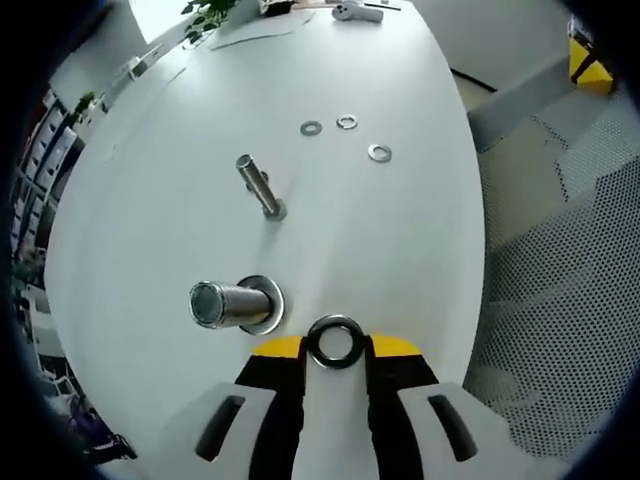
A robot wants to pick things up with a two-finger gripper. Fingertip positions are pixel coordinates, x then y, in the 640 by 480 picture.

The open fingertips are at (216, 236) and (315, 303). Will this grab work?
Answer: No

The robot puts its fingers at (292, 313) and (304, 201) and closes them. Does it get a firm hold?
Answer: No

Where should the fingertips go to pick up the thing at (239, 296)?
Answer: [[227, 257], [254, 359]]

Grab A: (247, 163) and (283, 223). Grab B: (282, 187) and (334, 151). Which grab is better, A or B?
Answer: A

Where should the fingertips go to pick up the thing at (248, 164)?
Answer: [[249, 211], [274, 172]]

